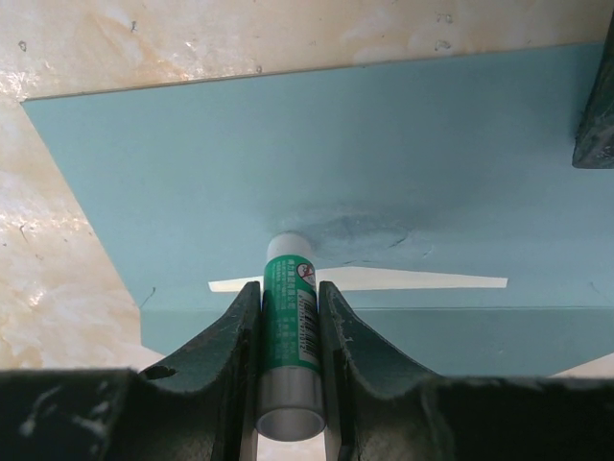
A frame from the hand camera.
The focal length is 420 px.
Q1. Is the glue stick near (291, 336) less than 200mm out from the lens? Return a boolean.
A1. True

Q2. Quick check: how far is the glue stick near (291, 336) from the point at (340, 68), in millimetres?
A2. 81mm

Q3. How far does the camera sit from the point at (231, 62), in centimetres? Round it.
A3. 13cm

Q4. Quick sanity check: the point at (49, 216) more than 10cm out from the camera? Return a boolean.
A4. True

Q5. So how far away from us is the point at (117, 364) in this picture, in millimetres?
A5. 252mm

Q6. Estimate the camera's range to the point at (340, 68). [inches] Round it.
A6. 5in

